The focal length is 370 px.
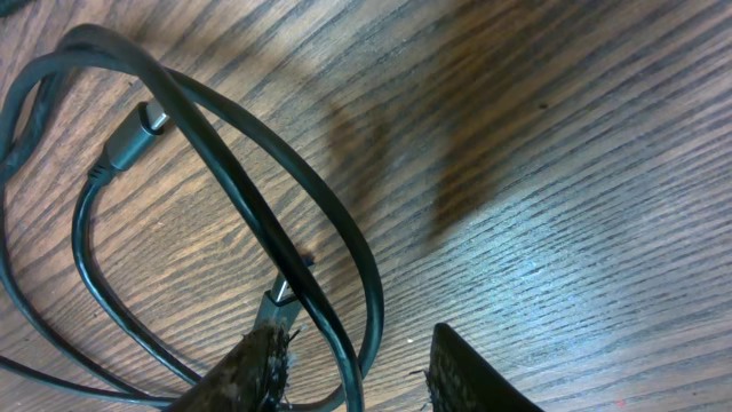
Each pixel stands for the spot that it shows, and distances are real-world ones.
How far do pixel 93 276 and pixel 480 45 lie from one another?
171 mm

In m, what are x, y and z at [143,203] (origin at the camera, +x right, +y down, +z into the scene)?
(-0.077, 0.000, 0.129)

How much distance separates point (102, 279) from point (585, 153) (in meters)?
0.184

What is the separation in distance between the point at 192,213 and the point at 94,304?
8.9 centimetres

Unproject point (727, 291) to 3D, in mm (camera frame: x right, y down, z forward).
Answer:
(96, 23, 97)

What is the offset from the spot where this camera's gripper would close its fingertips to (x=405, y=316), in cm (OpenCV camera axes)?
(1.5, 0.4, 3.3)

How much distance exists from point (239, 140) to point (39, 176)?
0.088m

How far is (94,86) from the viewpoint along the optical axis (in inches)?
4.31

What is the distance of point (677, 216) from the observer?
90mm

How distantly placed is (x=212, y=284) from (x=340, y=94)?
92 mm

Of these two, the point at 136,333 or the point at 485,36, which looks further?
the point at 136,333

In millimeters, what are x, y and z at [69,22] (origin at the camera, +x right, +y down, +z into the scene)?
(-80, -50, 101)

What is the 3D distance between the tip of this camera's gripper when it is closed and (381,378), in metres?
0.064

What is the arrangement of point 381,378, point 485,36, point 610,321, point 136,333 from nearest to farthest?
point 485,36 < point 610,321 < point 381,378 < point 136,333

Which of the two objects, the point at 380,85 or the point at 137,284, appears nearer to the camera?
the point at 380,85

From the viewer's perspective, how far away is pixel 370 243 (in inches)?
4.54

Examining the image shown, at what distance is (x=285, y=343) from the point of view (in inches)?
3.49

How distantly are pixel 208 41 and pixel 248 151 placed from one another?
0.100 feet

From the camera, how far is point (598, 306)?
108 mm

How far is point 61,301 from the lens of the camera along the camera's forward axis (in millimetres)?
174

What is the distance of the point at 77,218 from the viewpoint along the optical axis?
0.137 meters

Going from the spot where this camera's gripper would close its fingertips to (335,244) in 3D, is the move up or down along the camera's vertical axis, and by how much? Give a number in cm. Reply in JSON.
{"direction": "up", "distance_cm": 2.2}

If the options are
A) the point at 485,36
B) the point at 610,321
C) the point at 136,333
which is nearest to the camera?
the point at 485,36

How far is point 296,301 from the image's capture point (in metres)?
0.131

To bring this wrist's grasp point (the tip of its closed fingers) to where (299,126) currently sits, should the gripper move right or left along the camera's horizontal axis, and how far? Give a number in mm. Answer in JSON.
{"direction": "left", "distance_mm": 17}

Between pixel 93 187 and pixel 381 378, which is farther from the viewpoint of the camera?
pixel 381 378

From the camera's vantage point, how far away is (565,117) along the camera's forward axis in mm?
85
